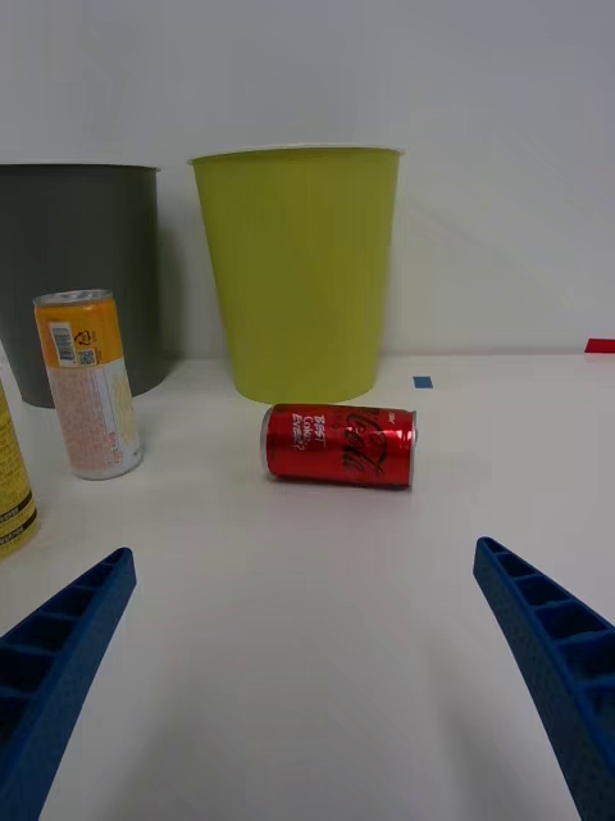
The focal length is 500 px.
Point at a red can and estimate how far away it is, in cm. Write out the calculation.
Position in the image: (327, 443)
Endpoints: (262, 438), (414, 449)
Apparent size = sqrt((414 - 262)^2 + (449 - 438)^2) = 152 px
Real size: about 10.2 cm
Distance = focal length * real size / apparent size = 500 * 10.2 / 152 = 33.6 cm
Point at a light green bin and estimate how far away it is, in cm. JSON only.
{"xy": [300, 263], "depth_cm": 43.9}
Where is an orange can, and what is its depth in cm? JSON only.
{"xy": [82, 343], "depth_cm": 33.4}
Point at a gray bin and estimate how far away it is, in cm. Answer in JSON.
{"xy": [48, 228], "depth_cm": 43.9}
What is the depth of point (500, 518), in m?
0.32
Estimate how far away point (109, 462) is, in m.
0.37
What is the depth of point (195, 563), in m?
0.29
